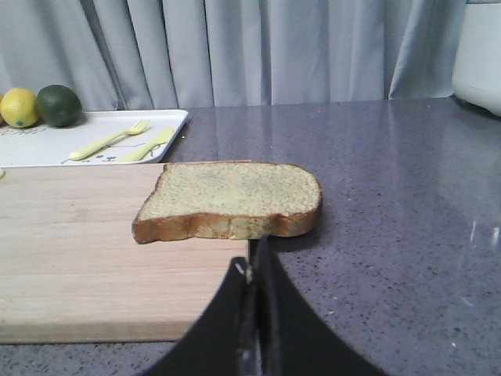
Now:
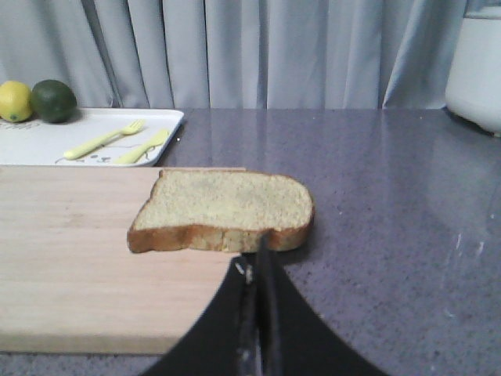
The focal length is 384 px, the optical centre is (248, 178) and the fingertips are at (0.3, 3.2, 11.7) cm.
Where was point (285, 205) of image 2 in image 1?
[292, 192]
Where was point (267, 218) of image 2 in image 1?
[274, 205]
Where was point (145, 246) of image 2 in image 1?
[150, 236]
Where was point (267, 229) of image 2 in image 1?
[274, 214]
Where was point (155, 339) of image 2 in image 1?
[162, 325]
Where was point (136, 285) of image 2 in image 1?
[142, 274]
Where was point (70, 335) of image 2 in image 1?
[75, 324]
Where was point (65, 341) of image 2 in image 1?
[71, 330]
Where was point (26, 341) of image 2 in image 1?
[31, 331]
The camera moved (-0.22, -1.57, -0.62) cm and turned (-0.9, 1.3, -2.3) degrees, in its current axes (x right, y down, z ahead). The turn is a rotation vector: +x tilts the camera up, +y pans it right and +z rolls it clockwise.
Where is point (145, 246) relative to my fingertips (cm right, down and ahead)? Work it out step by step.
Match in image 1: (150, 236)
Lens distortion: small
Without the rotation = (150, 236) rotated by (0.9, -1.3, 2.3) degrees = (139, 226)
Parallax in y = 226 - 246 = -20 px
Pixels from centre = 226 - 178 = 48 px
Depth = (focal length × move down - pixels from centre × move ahead) / parallax = (384 × (-1.57) - 48 × (-0.62)) / (-20) = (-602.88 - (-29.76)) / (-20) = -573.12 / (-20) = 28.7 cm
Right of the camera = (x - centre x) × depth / focal length = (145 - 248) × 28.7 / 384 = -7.7 cm
Down from the camera = (y - centre y) × depth / focal length = (246 - 178) × 28.7 / 384 = 5.1 cm
From the fingertips = (right, down, depth) - fingertips = (-7.7, 5.1, 28.7) - (0.3, 3.2, 11.7) = (-8.0, 1.9, 17.0) cm
Between the fingers? no
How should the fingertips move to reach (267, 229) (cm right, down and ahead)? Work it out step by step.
Match in image 1: (274, 214)
Lens distortion: small
Without the rotation = (274, 214) rotated by (0.9, -1.3, 2.3) degrees = (264, 209)
Parallax in y = 209 - 229 = -20 px
Pixels from centre = 209 - 178 = 31 px
Depth = (focal length × move down - pixels from centre × move ahead) / parallax = (384 × (-1.57) - 31 × (-0.62)) / (-20) = (-602.88 - (-19.22)) / (-20) = -583.66 / (-20) = 29.2 cm
Right of the camera = (x - centre x) × depth / focal length = (267 - 248) × 29.2 / 384 = 1.4 cm
Down from the camera = (y - centre y) × depth / focal length = (229 - 178) × 29.2 / 384 = 3.9 cm
From the fingertips = (right, down, depth) - fingertips = (1.4, 3.9, 29.2) - (0.3, 3.2, 11.7) = (1.1, 0.7, 17.5) cm
Between the fingers? no
